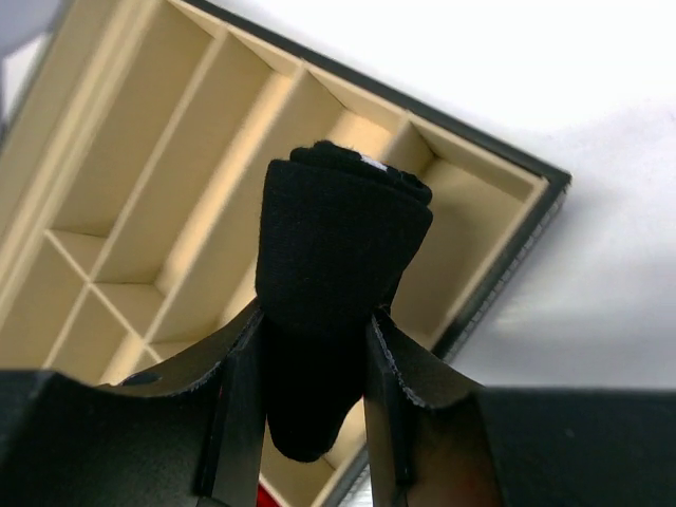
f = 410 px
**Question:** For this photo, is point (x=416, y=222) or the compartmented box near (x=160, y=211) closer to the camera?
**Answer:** point (x=416, y=222)

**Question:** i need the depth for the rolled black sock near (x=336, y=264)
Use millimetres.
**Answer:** 111 mm

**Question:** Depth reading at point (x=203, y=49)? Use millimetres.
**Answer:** 266 mm

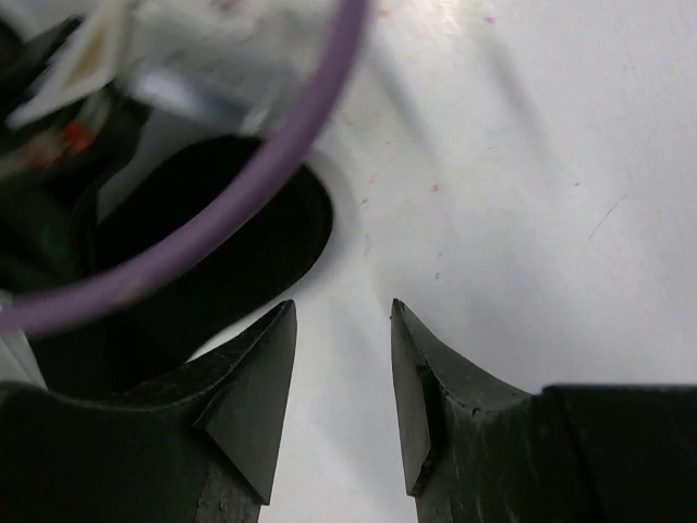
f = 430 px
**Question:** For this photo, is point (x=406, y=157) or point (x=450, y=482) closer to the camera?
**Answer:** point (x=450, y=482)

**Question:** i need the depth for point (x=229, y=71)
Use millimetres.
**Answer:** 127 mm

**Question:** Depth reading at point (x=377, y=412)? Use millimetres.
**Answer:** 221 mm

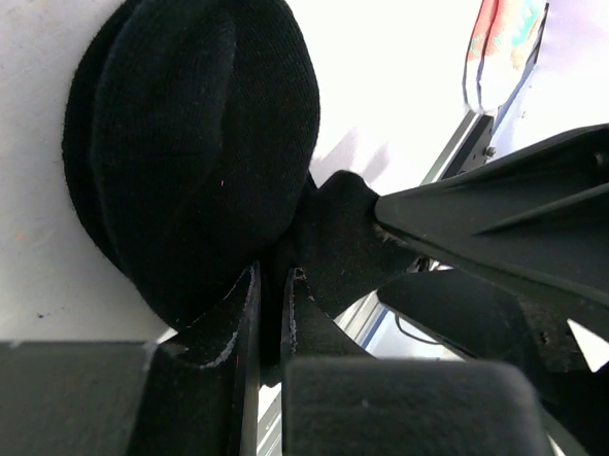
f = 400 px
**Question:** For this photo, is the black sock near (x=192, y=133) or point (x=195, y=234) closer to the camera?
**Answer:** the black sock near (x=192, y=133)

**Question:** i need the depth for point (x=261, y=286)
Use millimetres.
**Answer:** 119 mm

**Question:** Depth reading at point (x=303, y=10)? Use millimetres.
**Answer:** 138 mm

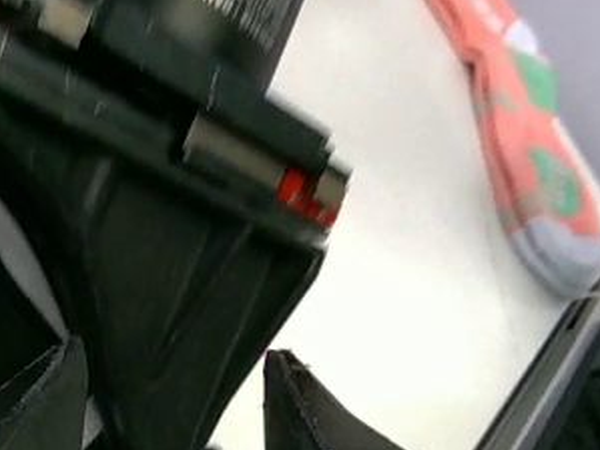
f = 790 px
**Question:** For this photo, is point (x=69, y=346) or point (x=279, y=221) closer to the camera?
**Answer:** point (x=69, y=346)

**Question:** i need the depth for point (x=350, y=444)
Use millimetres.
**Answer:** 96 mm

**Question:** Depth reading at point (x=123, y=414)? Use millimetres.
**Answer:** 188 mm

